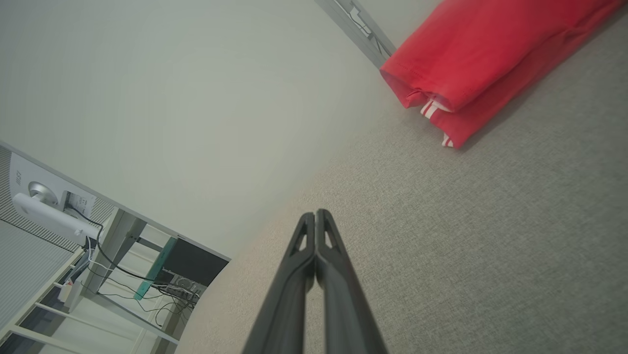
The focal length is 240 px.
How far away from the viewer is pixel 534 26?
0.193 meters

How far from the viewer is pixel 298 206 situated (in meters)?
0.484

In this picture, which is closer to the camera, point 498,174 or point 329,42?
point 498,174

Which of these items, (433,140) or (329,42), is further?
(329,42)

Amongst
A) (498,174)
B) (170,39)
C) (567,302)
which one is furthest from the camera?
(170,39)

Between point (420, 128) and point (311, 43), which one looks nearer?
point (420, 128)

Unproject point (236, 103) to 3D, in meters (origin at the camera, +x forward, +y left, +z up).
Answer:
(0.734, 0.237, 0.285)

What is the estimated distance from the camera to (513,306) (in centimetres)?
14.5

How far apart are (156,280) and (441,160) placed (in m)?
1.661

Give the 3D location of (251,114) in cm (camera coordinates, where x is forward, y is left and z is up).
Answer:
(75.1, 19.5, 25.9)

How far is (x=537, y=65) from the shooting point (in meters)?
0.198

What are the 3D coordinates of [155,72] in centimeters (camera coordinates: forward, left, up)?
(68.4, 45.8, 36.2)

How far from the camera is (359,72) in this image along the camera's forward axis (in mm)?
688

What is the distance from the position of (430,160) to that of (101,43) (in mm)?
887

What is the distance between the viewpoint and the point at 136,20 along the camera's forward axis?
0.614 meters

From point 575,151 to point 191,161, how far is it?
908mm

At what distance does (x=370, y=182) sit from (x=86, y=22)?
85.7 centimetres

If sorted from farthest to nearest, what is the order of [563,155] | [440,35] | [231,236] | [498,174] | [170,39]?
[231,236]
[170,39]
[440,35]
[498,174]
[563,155]

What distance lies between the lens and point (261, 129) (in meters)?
0.774

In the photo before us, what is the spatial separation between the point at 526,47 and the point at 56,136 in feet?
3.880

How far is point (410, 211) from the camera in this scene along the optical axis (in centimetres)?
23.6

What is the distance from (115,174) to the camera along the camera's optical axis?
2.798 feet

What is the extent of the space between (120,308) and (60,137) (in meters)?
1.135
